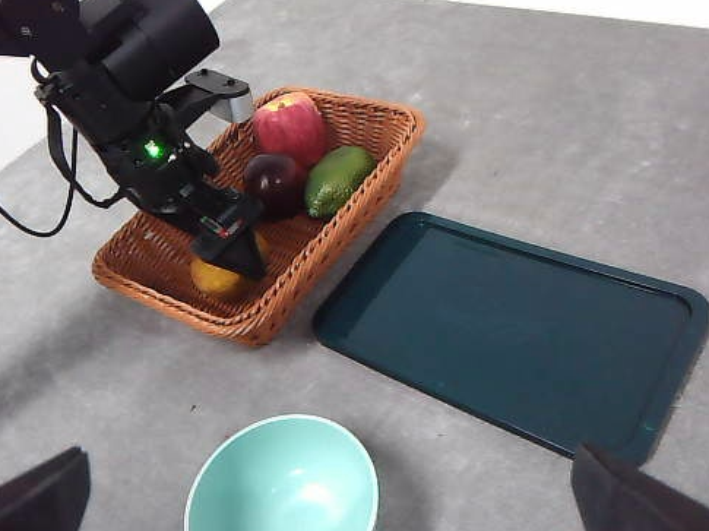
sideways and vertical correction to aim the gripper at the bowl at x=281, y=508, in cm?
left: 3.3 cm / down: 21.1 cm
Lateral offset direction of the dark green plate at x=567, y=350 relative to the TCP: left or right?
right
Along the viewing direction, how far away is the bowl at x=281, y=508, in cm?
43.9 cm
Where along the depth axis is the dark green plate, counting from the camera, in cm?
47.5 cm
